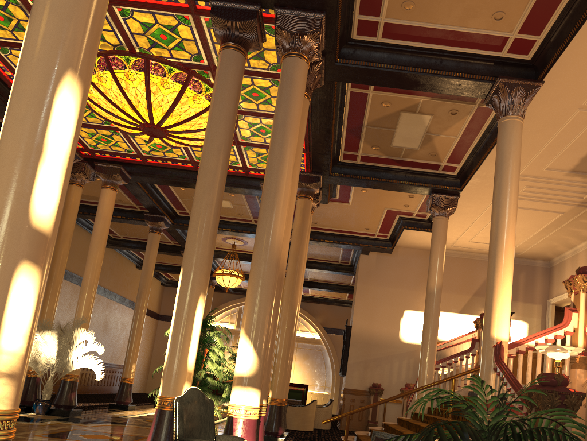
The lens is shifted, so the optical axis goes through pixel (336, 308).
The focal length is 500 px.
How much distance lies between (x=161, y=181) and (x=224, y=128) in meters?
7.04

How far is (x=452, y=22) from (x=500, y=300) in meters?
3.79

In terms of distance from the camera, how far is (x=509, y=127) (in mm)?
7234

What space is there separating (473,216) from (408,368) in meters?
5.46

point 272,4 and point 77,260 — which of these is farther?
point 77,260

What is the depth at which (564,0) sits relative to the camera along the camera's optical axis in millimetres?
6112

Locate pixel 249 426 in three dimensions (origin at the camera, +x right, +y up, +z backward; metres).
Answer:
(-0.93, -1.34, -5.67)

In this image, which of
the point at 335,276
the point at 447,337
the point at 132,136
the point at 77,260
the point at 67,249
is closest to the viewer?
the point at 132,136

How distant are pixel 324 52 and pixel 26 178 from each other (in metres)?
5.66

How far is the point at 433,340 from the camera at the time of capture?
11.0 m

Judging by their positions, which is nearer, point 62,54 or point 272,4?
point 62,54

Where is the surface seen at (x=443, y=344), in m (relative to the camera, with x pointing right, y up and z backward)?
(3.28, -1.04, -14.73)

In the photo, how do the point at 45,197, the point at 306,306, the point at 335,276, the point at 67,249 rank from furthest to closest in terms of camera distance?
the point at 306,306 → the point at 335,276 → the point at 67,249 → the point at 45,197

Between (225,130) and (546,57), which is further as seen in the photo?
(546,57)

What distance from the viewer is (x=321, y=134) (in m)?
9.39

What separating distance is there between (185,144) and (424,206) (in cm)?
623

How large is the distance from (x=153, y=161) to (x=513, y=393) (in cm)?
1014

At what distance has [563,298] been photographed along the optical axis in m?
15.6

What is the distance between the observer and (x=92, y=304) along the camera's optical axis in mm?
11557

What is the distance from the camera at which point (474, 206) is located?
13012mm

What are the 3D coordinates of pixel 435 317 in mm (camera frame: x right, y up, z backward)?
(2302, -174, -11107)

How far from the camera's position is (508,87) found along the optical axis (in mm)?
7213

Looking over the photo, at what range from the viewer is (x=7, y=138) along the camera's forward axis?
2.51 m
